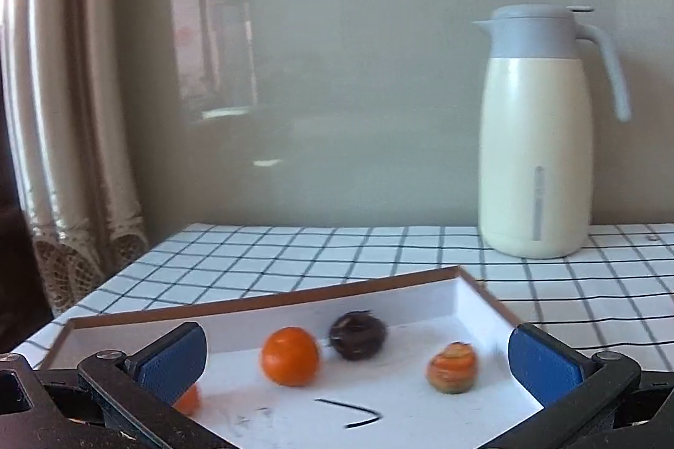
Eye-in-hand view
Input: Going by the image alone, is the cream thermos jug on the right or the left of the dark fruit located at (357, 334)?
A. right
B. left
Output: A.
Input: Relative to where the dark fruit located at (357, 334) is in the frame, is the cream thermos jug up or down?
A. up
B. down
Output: A.
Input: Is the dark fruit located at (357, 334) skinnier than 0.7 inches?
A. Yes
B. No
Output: B.
